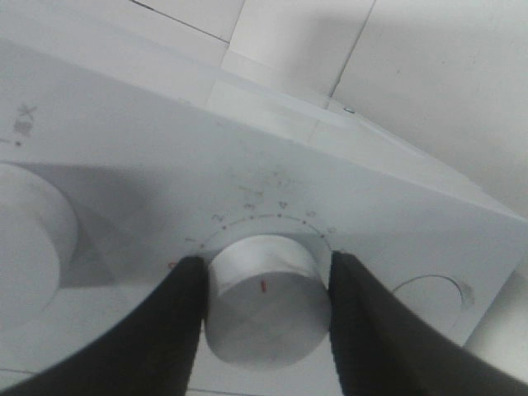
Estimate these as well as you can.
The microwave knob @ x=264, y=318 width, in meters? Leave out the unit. 0.033
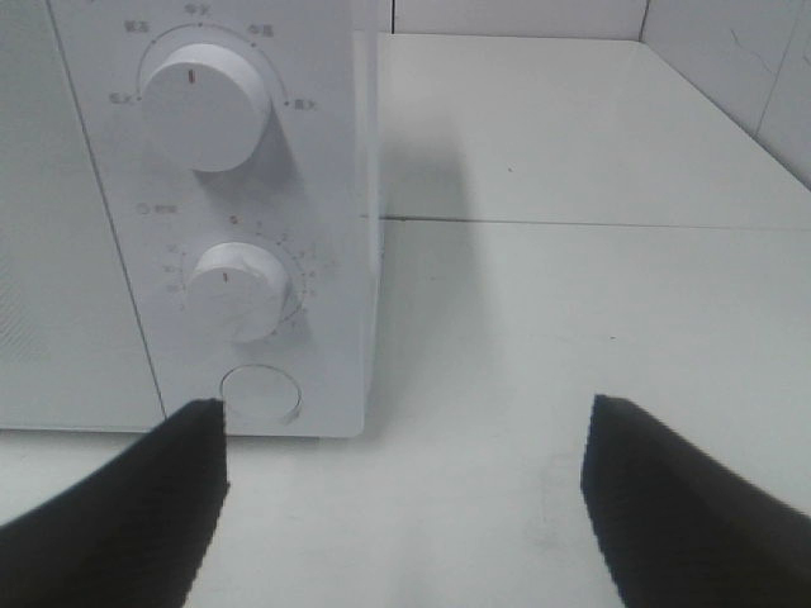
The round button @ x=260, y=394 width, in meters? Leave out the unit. 0.036
